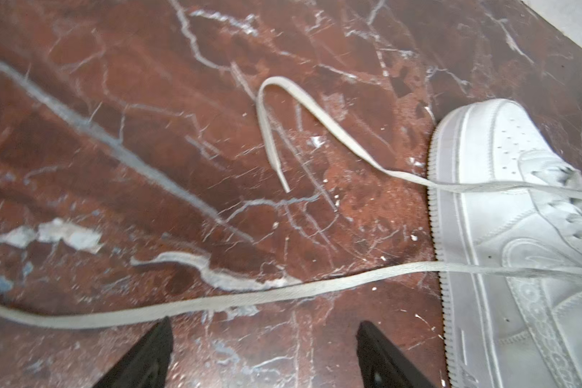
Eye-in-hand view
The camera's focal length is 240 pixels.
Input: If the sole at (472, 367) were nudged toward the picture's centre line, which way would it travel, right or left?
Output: left
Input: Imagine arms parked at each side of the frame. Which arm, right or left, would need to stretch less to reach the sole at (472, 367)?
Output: right
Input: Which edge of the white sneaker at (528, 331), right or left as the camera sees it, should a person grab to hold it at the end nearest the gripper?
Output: left
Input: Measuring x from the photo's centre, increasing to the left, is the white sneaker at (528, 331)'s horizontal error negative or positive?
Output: negative
